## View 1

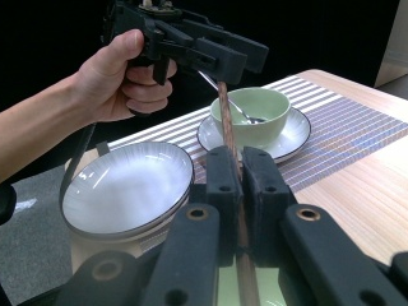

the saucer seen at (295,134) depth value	450 millimetres
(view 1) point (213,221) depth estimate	67 millimetres
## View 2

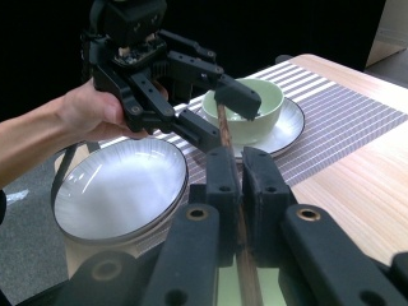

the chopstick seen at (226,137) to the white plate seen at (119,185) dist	260 millimetres
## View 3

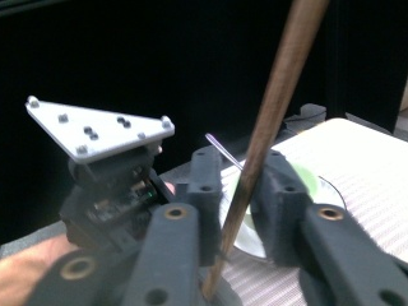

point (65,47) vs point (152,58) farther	Point (152,58)
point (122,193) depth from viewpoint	188 millimetres
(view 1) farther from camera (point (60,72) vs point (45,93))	Point (60,72)
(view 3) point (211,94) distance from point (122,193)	1288 millimetres
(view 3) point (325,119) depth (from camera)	1711 millimetres
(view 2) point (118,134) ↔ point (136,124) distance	112 millimetres
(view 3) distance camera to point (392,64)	1221 millimetres
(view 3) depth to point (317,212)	71 millimetres
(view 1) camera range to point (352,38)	1382 millimetres
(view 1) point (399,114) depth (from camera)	464 millimetres
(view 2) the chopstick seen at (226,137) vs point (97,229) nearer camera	The chopstick seen at (226,137)
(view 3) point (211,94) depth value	1430 millimetres
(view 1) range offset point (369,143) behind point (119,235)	100 millimetres
